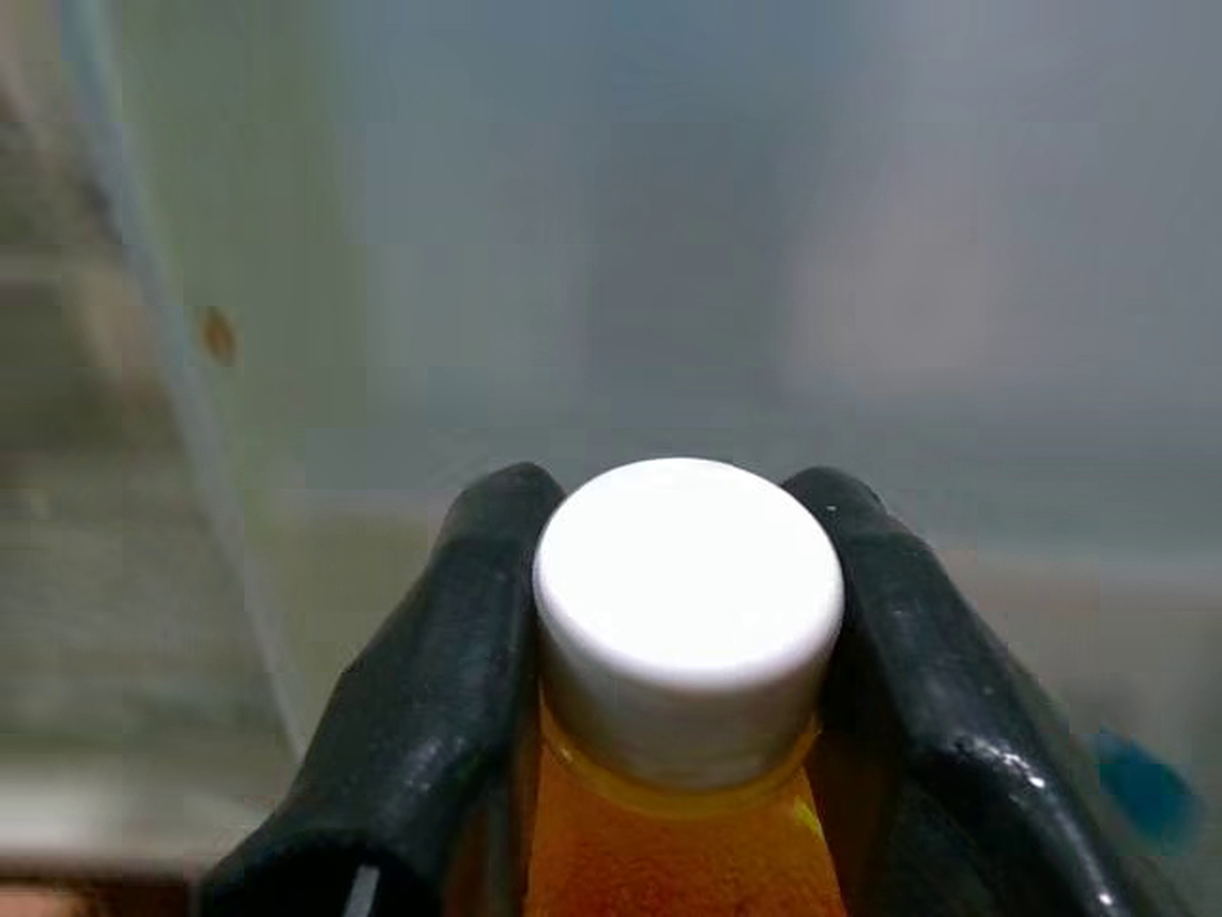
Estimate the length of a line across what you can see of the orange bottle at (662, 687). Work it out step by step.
Physical size ≈ 2.4 cm
Opposite edges: (545, 687), (816, 687)
Apparent size = 816 − 545 = 271 px
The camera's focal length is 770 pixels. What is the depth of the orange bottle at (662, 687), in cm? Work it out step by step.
Depth = focal length × physical size ÷ apparent size = 770 × 2.4 ÷ 271 = 6.8 cm
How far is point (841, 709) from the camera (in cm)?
6.8
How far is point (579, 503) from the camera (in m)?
0.075
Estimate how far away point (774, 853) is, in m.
0.078
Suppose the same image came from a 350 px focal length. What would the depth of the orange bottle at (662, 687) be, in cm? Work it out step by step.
Depth = focal length × physical size ÷ apparent size = 350 × 2.4 ÷ 271 = 3.1 cm
